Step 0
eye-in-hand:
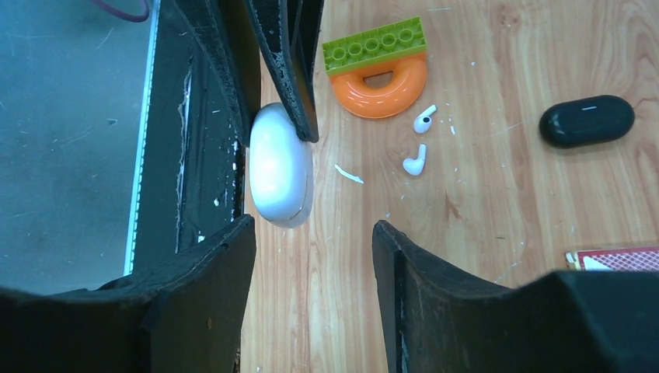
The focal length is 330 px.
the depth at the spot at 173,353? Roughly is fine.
Somewhere near 70 millimeters.
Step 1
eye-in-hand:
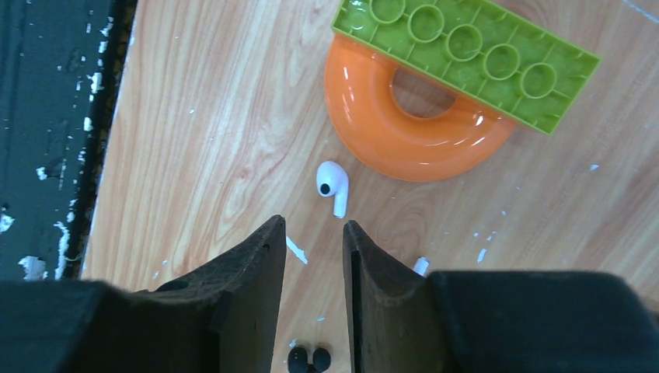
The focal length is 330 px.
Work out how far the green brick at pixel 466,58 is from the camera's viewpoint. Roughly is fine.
It's about 125 millimeters away.
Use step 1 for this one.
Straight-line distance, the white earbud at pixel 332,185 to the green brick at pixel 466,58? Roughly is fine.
Looks like 83 millimeters.
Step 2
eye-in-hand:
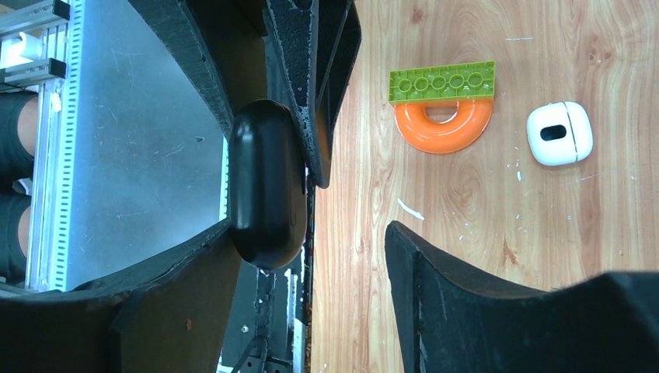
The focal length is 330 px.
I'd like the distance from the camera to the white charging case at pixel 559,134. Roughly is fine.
It's about 281 millimeters away.
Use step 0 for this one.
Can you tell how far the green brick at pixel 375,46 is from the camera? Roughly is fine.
About 322 millimeters from the camera.
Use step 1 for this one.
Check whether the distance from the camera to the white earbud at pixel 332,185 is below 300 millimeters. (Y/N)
Y
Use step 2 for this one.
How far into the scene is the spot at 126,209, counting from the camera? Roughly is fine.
Close to 524 millimeters.
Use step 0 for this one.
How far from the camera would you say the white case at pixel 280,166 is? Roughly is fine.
129 millimeters from the camera.
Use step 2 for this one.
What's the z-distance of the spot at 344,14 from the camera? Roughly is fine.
The spot at 344,14 sits about 133 millimeters away.
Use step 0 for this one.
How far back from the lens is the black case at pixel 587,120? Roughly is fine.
That's 267 millimeters.
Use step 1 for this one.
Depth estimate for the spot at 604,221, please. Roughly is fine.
That's 174 millimeters.
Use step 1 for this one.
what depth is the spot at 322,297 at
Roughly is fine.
Around 198 millimeters.
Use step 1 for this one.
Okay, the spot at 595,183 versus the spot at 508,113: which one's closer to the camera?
The spot at 508,113 is the nearer one.
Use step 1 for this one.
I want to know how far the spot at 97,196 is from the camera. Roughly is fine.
It's roughly 188 millimeters from the lens.
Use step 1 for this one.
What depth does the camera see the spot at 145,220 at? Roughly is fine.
Looks like 190 millimeters.
